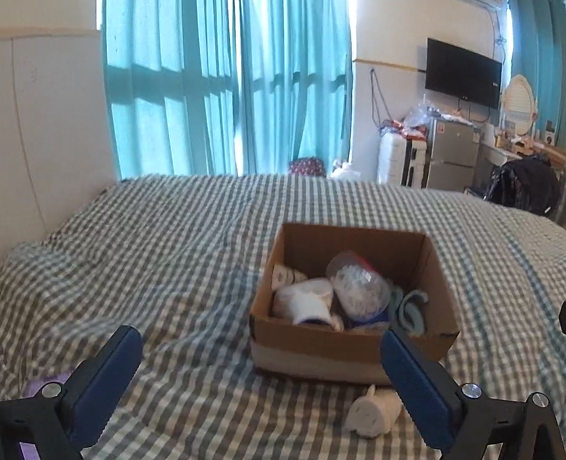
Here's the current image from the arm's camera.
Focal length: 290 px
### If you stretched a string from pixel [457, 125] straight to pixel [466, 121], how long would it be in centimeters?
14 centimeters

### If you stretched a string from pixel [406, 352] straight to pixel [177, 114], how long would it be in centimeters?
142 centimeters

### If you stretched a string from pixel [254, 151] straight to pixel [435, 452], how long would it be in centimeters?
244 centimeters

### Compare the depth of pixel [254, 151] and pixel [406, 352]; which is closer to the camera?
pixel [406, 352]

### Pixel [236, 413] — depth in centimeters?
26 centimeters

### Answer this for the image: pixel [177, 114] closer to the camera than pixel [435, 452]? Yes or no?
no

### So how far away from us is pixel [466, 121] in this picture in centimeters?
173 centimeters

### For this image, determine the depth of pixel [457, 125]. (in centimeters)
170 centimeters

